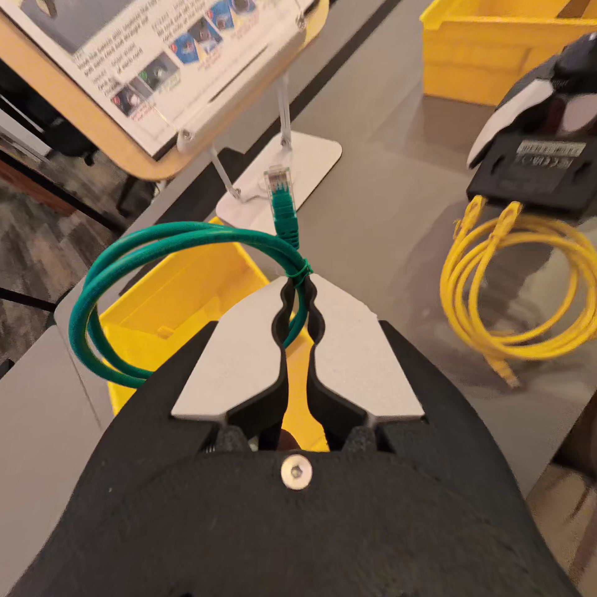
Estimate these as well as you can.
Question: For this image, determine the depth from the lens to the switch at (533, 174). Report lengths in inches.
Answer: I'd say 8.1in.

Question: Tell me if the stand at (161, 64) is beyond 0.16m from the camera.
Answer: Yes.

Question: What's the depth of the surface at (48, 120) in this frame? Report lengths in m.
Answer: About 1.461m.

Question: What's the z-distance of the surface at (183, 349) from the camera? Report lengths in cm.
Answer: 8.2cm.

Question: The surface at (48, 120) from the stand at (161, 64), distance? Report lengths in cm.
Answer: The distance is about 192.5cm.

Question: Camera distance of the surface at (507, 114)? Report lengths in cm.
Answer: Somewhere near 23.2cm.

